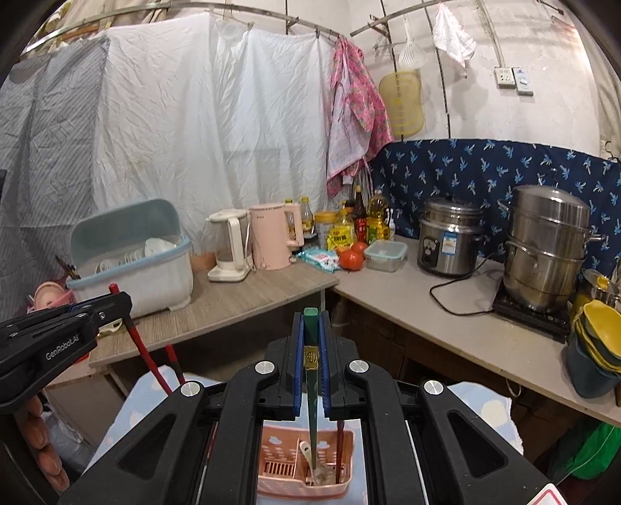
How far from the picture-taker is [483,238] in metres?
0.883

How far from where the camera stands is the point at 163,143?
25.82 inches

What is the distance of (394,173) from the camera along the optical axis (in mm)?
1159

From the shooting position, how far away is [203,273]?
2.848 ft

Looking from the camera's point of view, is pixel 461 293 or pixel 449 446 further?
pixel 461 293

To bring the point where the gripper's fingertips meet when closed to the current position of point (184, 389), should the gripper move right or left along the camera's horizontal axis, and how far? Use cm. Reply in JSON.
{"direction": "left", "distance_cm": 4.0}

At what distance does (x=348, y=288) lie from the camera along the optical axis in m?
0.780

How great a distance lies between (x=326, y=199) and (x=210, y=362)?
931 millimetres

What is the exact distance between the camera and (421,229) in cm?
82.3

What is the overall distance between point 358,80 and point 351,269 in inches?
39.42

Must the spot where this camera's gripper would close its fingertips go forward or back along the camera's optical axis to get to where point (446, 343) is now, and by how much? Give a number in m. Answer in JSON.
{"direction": "forward", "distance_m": 0.357}

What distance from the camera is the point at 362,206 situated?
3.568ft

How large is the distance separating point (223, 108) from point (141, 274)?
692mm

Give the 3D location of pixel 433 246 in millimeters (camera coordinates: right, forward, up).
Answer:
(426, 770, 50)

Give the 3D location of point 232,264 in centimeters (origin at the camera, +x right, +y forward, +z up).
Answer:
(-28.0, 81.2, -1.1)

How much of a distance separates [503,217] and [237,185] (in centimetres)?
111.7

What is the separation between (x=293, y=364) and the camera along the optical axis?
0.078m

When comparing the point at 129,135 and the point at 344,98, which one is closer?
the point at 129,135

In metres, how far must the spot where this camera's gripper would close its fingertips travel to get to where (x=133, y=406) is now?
0.516

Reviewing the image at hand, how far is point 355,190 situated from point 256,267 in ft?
1.953

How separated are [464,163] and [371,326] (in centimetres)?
79.2

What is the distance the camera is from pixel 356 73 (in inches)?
39.80

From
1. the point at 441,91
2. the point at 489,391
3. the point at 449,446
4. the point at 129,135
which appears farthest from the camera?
the point at 441,91

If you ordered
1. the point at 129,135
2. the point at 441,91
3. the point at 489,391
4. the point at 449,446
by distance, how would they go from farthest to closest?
the point at 441,91 → the point at 129,135 → the point at 489,391 → the point at 449,446

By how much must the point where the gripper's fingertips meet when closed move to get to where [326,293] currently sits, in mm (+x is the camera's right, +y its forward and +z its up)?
(52, 759, -83)

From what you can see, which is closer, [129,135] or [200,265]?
[129,135]

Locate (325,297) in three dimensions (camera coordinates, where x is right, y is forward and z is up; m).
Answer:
(0.048, 0.900, -0.137)
